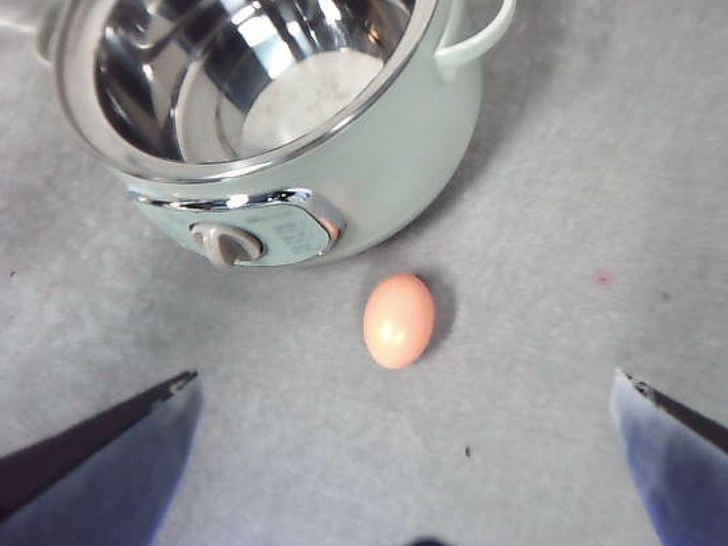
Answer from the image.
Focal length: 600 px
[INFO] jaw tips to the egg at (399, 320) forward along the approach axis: 201 mm
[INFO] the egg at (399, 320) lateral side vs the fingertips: left
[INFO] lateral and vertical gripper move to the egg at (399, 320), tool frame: left: 12 mm, down: 81 mm
